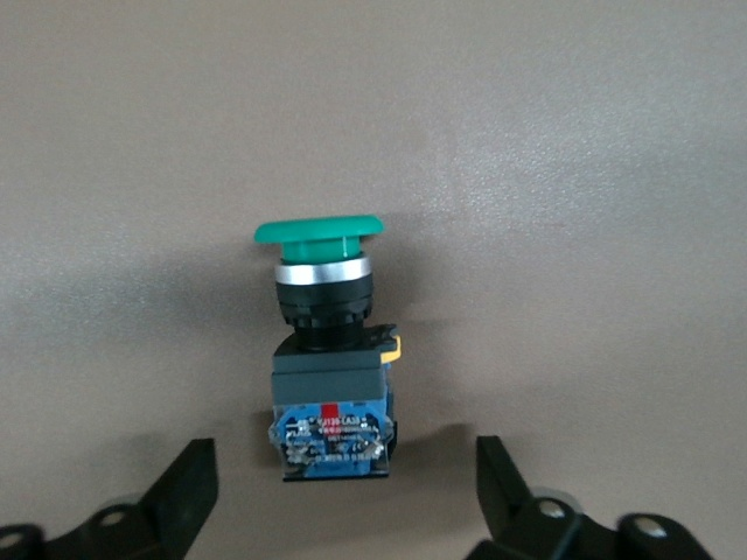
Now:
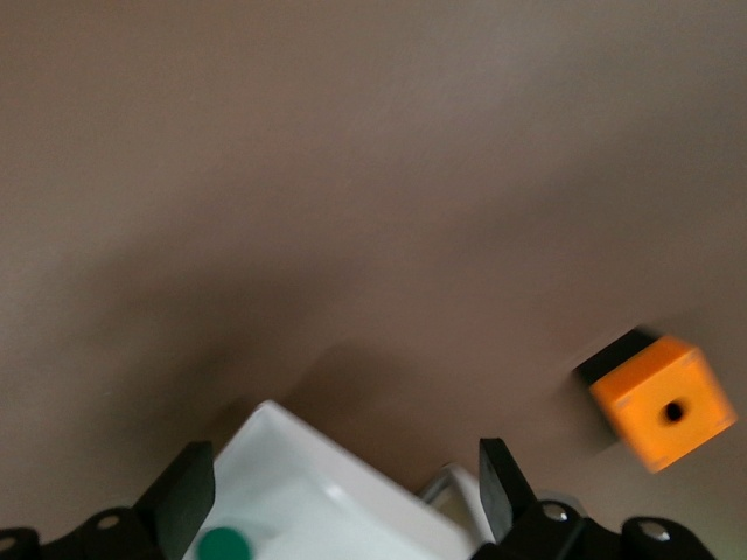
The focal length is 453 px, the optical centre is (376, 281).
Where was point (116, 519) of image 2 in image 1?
on the gripper
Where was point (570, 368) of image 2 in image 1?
out of view
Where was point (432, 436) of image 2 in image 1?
out of view
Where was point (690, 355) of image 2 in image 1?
out of view
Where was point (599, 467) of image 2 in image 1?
out of view
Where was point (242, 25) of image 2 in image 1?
out of view
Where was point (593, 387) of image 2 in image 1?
out of view
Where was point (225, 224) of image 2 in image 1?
out of view
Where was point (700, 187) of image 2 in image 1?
out of view
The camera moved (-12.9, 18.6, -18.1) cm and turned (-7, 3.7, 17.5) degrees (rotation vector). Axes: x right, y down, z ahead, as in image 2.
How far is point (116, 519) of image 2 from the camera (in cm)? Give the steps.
In image 1: it moves with the camera, so can't triangulate
Depth ≈ 10.4 cm
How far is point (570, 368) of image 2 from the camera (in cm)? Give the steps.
In image 1: out of view, so can't triangulate
Depth ≈ 40.2 cm
